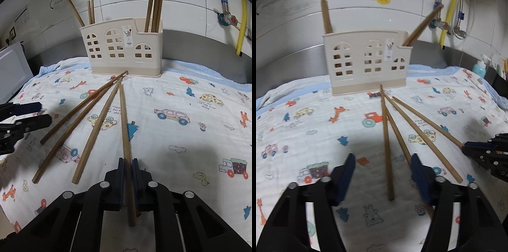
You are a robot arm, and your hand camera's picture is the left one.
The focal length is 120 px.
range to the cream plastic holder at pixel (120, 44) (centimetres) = 22
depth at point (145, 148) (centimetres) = 14
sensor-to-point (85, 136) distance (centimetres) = 16
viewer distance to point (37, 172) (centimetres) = 12
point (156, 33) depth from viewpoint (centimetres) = 18
